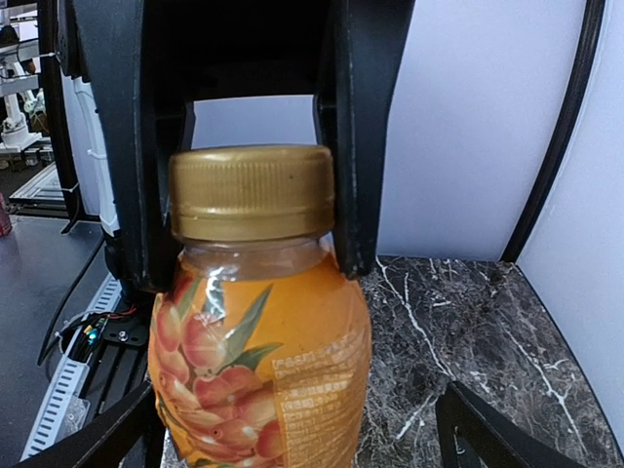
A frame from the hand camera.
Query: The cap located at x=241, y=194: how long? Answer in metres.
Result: roughly 0.034 metres
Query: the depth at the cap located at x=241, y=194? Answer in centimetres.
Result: roughly 6.1 centimetres
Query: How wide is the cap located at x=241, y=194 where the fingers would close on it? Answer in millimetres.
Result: roughly 18 millimetres
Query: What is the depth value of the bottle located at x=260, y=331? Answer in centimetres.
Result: roughly 6.4 centimetres
